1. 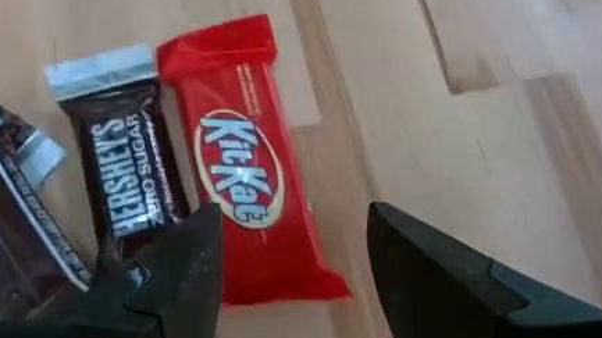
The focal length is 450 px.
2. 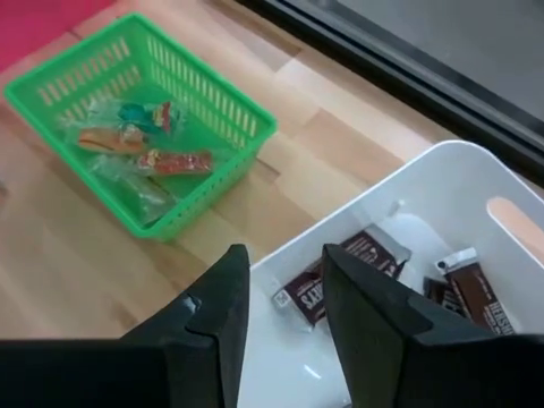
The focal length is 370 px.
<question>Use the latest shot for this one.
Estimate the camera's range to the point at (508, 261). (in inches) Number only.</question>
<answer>8.9</answer>
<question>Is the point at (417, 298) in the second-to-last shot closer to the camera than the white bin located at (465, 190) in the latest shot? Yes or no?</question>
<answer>yes</answer>
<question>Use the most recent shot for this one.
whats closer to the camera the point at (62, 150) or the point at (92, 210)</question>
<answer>point at (62, 150)</answer>
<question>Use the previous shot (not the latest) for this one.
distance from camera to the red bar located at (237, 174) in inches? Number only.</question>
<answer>5.0</answer>
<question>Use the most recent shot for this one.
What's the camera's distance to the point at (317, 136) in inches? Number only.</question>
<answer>12.0</answer>
